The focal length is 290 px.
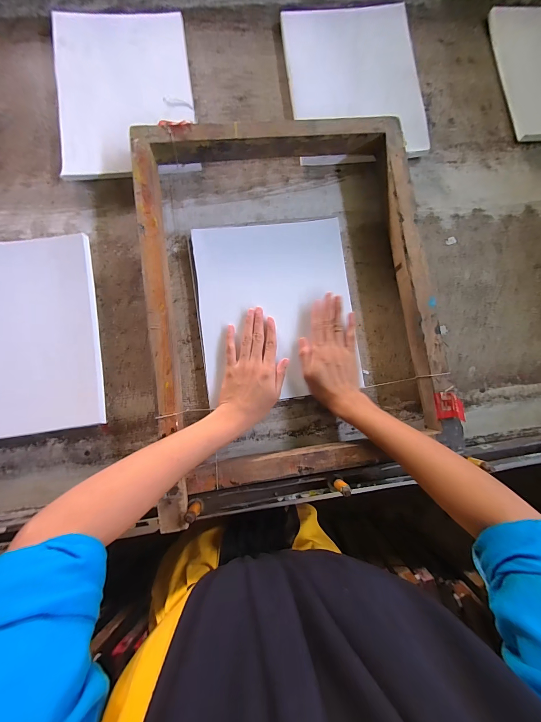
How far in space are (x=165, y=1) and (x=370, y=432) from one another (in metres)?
0.77

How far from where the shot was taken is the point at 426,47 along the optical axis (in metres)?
0.52

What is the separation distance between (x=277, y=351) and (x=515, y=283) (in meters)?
0.41

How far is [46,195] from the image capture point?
0.44 meters

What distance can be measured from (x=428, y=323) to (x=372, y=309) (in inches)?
3.37

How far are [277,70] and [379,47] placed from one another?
0.17 metres

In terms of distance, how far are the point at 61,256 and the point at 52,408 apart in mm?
216

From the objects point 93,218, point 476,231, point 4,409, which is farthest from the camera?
point 476,231

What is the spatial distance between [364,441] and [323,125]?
1.531 feet

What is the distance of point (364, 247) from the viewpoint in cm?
46.6

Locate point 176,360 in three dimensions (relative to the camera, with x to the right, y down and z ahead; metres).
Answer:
(-0.127, 0.000, 0.391)

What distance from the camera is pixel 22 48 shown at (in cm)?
45.4

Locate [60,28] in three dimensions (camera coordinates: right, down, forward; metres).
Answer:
(-0.326, -0.515, 0.447)

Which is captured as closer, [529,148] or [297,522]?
[297,522]

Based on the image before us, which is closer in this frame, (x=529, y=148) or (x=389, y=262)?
(x=389, y=262)

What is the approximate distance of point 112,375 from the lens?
41.4cm

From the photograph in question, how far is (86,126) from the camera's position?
0.43 m

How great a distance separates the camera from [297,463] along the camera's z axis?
0.37 metres

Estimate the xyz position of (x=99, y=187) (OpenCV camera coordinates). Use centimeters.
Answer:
(-26.0, -26.5, 44.1)

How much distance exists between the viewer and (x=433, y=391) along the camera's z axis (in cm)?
40.1

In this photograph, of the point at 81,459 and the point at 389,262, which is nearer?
the point at 81,459

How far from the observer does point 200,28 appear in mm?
487

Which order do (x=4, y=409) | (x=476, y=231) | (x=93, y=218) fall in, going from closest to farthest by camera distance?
(x=4, y=409), (x=93, y=218), (x=476, y=231)
